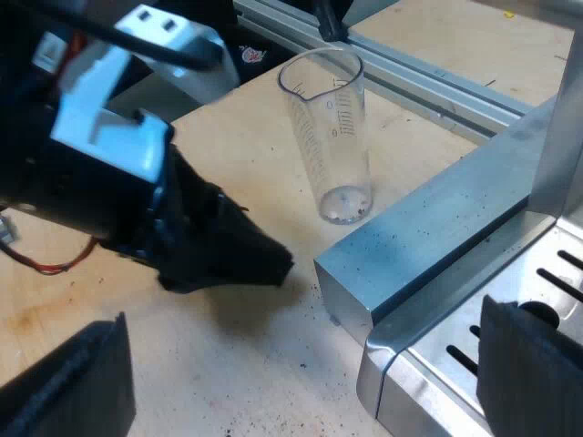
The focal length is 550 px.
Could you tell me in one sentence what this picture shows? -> A black robot gripper with a light blue part reaches over a wooden work surface, where a clear measuring cup stands beside a shiny metal appliance with a slotted tray.
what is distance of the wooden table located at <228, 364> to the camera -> roughly 33.6 cm
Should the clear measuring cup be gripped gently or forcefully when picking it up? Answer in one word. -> Gently
